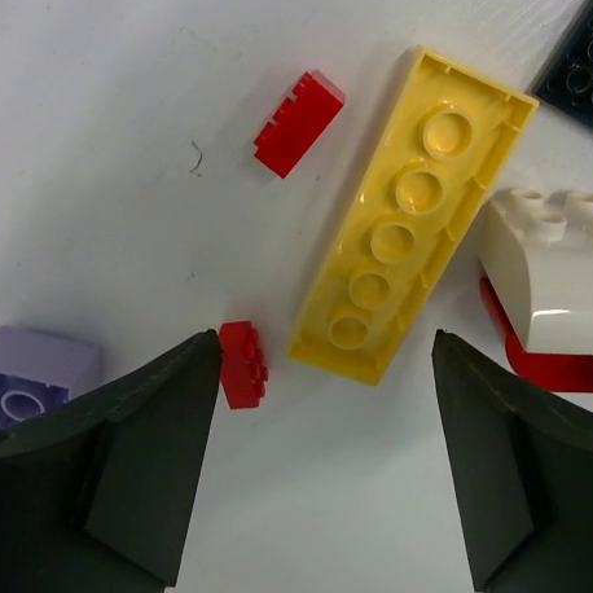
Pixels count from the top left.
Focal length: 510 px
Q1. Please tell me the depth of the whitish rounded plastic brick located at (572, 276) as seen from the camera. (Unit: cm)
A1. roughly 11 cm

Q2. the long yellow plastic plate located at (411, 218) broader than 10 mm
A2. yes

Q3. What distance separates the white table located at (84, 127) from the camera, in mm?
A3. roughly 135 mm

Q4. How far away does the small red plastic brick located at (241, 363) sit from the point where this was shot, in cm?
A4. roughly 16 cm

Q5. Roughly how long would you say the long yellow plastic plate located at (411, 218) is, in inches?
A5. roughly 4 in

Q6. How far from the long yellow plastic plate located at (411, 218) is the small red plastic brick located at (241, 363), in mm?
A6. roughly 68 mm

